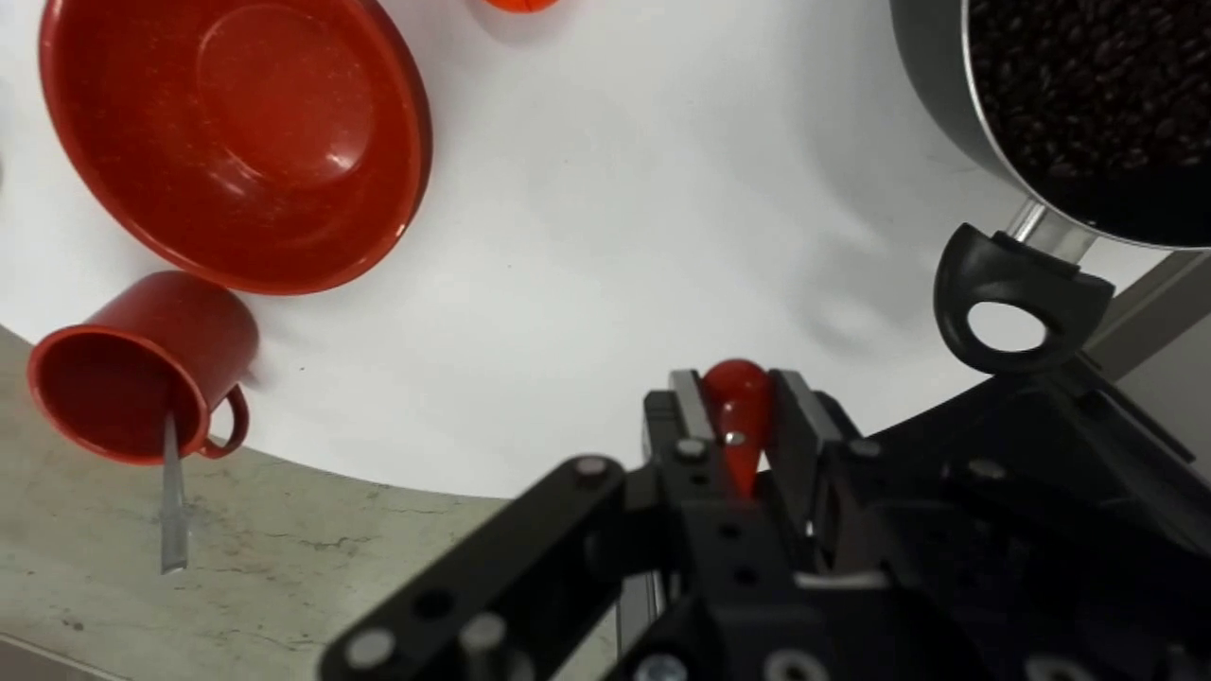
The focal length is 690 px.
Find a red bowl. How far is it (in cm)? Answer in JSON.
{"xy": [237, 105], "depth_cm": 36.0}
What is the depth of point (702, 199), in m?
0.393
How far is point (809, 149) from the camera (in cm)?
37.7
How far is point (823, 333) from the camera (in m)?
0.438
